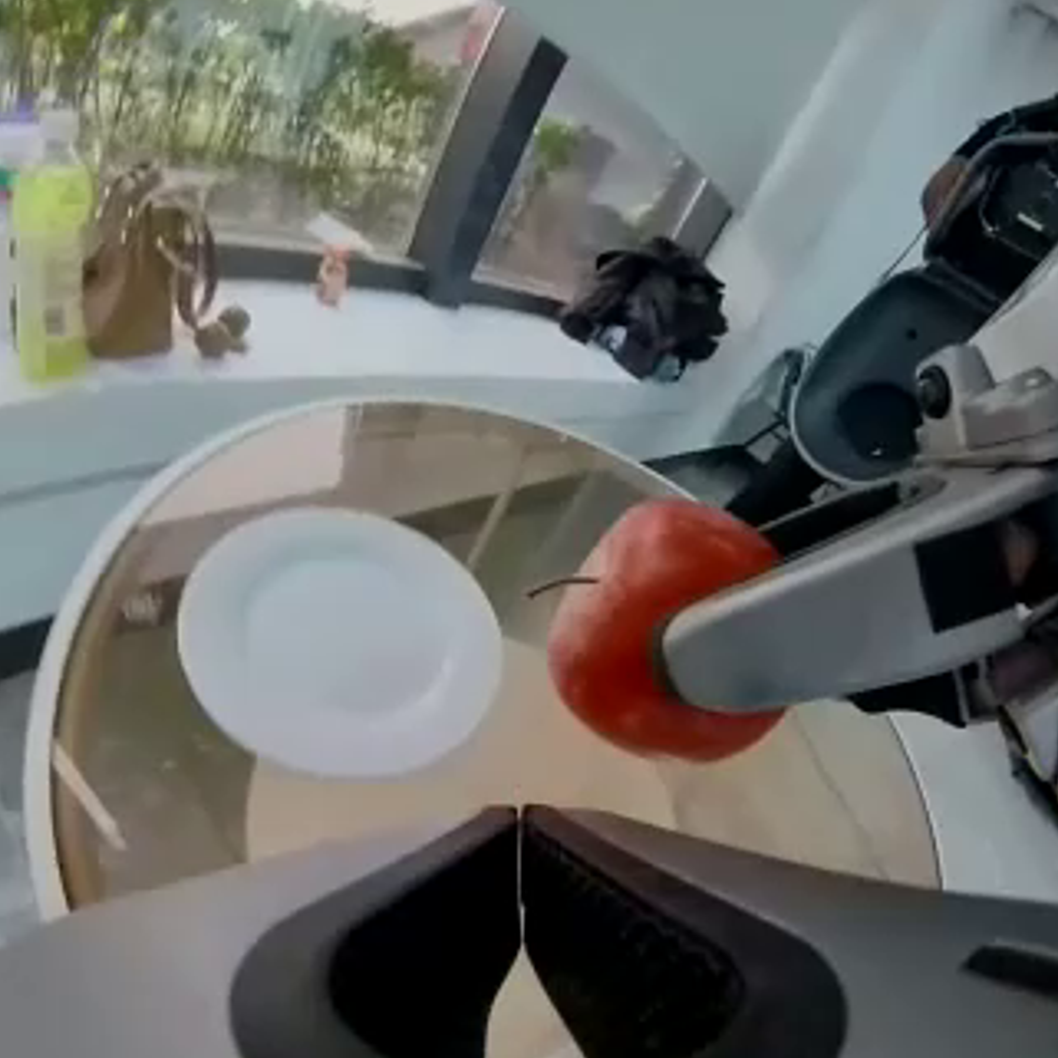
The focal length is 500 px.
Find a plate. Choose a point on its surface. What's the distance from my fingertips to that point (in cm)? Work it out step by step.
Where the fingertips would meet: at (555, 801), depth ~ 11.0 cm
Plate: at (334, 654), depth ~ 21.8 cm
Forward = object depth - fingertip depth = 21.8 - 11.0 = 10.8 cm
Right of the fingertips ~ -9.3 cm
Down from the fingertips ~ -1.6 cm
Straight-line distance = sqrt(forward**2 + right**2 + down**2) = sqrt(10.8**2 + (-9.3)**2 + (-1.6)**2) = 14.3 cm
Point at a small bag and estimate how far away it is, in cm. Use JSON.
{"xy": [133, 281], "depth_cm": 35.6}
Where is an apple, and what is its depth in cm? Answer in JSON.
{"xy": [637, 627], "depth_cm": 11.8}
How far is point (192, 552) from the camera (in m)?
0.233
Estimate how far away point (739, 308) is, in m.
1.371
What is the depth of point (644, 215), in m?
1.206
